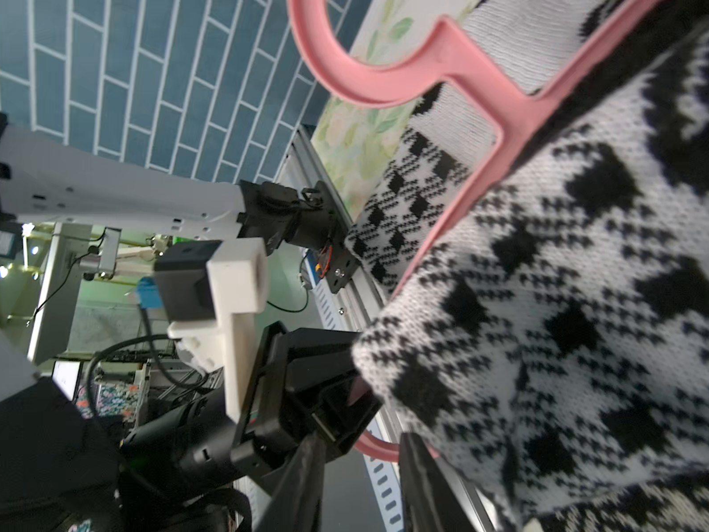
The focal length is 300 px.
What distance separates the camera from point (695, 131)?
0.282 feet

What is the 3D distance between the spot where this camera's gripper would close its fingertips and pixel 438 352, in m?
0.042

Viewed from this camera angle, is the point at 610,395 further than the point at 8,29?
No

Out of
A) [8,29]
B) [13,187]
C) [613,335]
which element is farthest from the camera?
[8,29]

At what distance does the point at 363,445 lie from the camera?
0.676 ft

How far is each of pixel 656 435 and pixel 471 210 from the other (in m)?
0.109

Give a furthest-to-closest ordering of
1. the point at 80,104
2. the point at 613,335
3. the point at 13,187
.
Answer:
the point at 80,104 > the point at 13,187 > the point at 613,335

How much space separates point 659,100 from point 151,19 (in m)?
0.645

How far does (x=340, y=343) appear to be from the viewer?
6.58 inches

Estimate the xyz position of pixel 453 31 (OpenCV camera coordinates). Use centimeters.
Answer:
(4.0, -8.8, 12.4)

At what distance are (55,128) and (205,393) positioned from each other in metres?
0.623

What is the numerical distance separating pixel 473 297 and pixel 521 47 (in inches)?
7.76

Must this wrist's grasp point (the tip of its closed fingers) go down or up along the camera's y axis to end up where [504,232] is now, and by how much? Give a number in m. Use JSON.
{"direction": "up", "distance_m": 0.066}

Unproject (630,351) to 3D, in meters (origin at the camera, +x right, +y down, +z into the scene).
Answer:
(0.105, 0.031, 0.113)

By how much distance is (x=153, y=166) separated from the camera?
613mm

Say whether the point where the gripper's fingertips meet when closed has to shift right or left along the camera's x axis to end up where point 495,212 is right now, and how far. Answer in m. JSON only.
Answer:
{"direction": "right", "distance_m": 0.055}

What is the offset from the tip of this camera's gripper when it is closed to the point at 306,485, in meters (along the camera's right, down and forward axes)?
(-0.013, 0.000, -0.017)

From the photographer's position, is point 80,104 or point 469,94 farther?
point 80,104

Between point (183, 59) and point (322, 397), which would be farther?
point (183, 59)

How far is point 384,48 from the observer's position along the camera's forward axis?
17.14 inches

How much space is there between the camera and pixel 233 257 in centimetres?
13.3

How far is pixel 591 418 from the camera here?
0.126 m

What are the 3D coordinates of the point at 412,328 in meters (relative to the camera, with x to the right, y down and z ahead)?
(0.022, 0.022, 0.112)

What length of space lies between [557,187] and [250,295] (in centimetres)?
13.1

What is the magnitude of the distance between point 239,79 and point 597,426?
0.668 meters

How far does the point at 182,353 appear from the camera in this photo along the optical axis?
165 millimetres

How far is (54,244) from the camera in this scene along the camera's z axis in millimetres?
614
